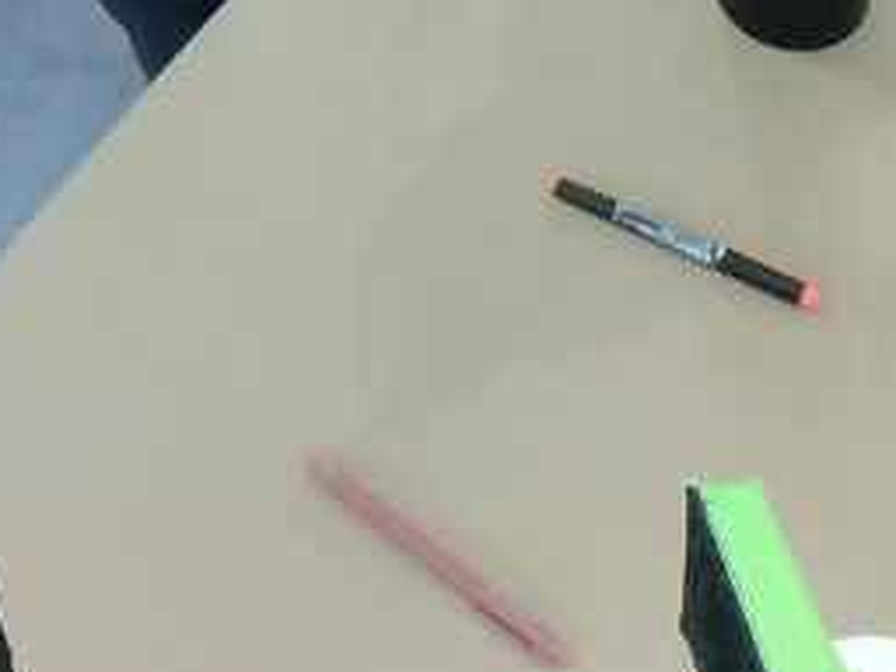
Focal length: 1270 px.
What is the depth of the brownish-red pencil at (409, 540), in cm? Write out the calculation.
Real size ≈ 14.2 cm
Opposite edges: (313, 464), (566, 664)
Apparent size = √((566 − 313)² + (664 − 464)²) = 323 px
Depth = focal length × real size / apparent size = 1270 × 14.2 / 323 = 55.8 cm
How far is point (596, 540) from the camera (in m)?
0.523
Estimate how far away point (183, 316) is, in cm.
60.4
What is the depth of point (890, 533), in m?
0.499
